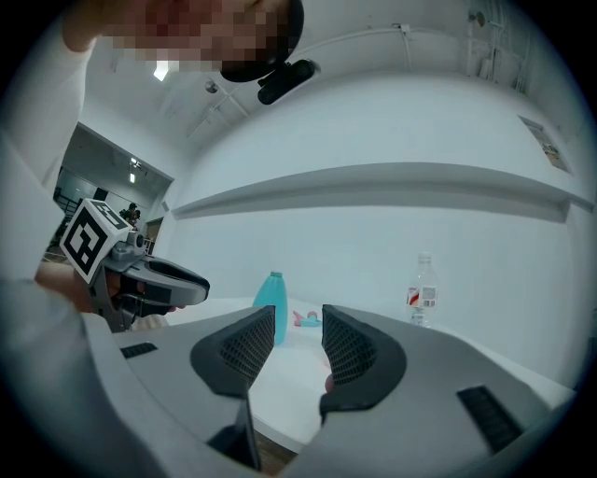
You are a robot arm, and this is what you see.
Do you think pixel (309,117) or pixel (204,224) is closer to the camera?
pixel (309,117)

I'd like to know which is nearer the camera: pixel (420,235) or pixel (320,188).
pixel (420,235)

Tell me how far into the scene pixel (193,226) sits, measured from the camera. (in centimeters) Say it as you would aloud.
one hundred seventy-seven centimetres

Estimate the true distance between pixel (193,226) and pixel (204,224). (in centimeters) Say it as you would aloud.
thirty-eight centimetres

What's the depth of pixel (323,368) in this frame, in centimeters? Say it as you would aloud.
eighteen centimetres

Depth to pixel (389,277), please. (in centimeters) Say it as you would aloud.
fifty-seven centimetres

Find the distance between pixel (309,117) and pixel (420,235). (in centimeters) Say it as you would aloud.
one hundred twenty-four centimetres

